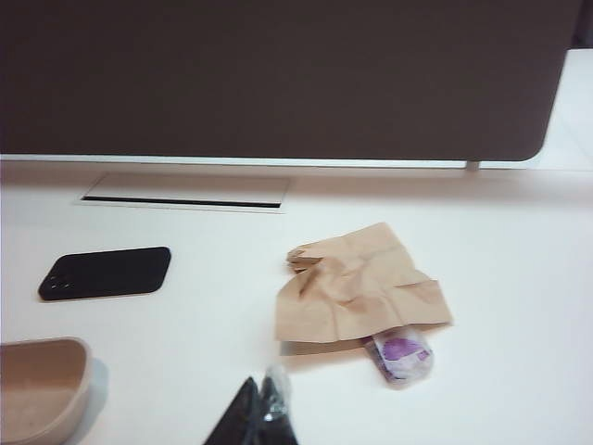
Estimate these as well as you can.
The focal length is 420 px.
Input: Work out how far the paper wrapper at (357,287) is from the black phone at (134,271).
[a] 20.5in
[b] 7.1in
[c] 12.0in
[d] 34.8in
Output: c
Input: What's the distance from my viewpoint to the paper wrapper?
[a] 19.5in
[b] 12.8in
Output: a
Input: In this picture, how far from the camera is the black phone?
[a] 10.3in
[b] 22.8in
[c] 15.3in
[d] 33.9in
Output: b
